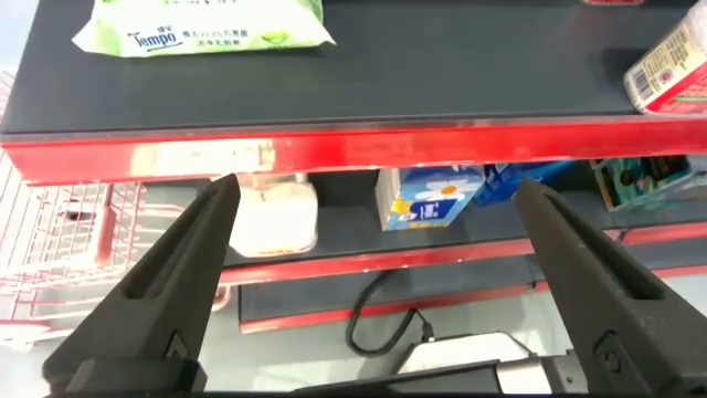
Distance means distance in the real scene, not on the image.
What is the Euclidean distance between the point at 366,113 and the point at 310,334? Use a full sentence.
The point at 310,334 lies at a distance from the point at 366,113 of about 0.932 m.
Camera-to-point at 273,377 range? Use a full sentence.
Relative to the camera, the point at 273,377 sits at a depth of 1.063 m.
between the point at 310,334 and the point at 152,20 which is further from camera
Use a full sentence.
In this photo, of the point at 310,334 and the point at 152,20, the more distant one is the point at 310,334.
Now find how far the point at 257,250 is from the point at 203,125. Use a full sentence.
The distance from the point at 203,125 to the point at 257,250 is 0.371 m.
